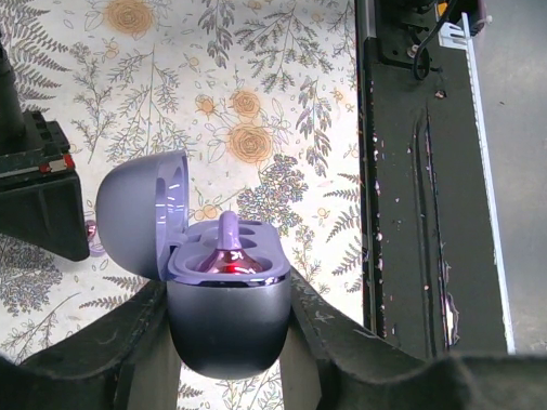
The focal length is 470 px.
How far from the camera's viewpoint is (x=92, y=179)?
38.0 cm

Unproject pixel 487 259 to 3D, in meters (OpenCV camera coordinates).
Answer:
(0.202, 0.052, 0.455)

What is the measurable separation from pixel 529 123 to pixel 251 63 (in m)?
0.312

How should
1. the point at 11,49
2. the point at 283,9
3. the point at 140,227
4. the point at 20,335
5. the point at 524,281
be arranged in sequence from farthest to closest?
the point at 283,9, the point at 524,281, the point at 11,49, the point at 20,335, the point at 140,227

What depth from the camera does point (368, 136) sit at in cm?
47.4

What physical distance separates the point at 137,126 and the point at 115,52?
0.079 meters

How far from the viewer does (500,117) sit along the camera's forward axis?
1.713ft

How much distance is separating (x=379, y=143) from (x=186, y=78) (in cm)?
19.7

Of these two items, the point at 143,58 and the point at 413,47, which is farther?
the point at 413,47

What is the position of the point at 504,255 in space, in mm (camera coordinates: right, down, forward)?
(220, 49, 462)

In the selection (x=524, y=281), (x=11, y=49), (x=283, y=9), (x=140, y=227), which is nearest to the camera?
(x=140, y=227)

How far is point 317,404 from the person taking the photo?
76 mm

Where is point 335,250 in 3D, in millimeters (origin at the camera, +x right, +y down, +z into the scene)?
(54, 41, 419)

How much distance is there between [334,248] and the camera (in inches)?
16.50

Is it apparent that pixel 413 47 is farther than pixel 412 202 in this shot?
Yes

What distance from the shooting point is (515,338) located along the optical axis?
1.427 ft

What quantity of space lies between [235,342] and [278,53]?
1.378 ft

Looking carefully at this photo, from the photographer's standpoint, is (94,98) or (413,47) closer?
(94,98)

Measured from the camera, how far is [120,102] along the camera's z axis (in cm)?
41.0

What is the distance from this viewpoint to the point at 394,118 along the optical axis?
0.484m

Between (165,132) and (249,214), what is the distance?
4.16 inches

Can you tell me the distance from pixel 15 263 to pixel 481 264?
16.05 inches

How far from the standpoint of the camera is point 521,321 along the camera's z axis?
0.443 meters
